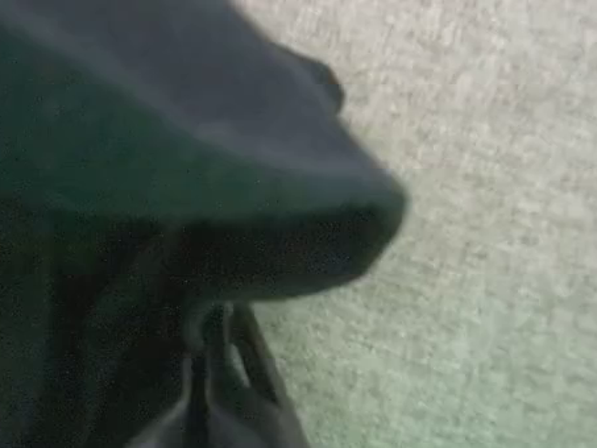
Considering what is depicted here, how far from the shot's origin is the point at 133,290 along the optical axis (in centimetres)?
9.5

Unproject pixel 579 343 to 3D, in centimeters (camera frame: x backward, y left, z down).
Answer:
(-11.1, -4.4, 1.9)

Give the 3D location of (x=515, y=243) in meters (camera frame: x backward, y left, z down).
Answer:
(-0.113, -0.035, 0.003)

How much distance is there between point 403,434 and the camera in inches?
4.05

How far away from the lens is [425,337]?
107mm

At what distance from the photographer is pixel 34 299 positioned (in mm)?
94

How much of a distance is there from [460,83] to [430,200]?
2.2cm

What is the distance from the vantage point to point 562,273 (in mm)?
113

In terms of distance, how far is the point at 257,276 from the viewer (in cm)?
9.2

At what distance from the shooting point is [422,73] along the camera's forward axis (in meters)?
0.12

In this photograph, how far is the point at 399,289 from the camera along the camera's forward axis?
0.355 feet

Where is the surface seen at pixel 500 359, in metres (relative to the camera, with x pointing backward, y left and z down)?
(-0.108, -0.031, 0.021)

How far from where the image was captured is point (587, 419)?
0.356 feet
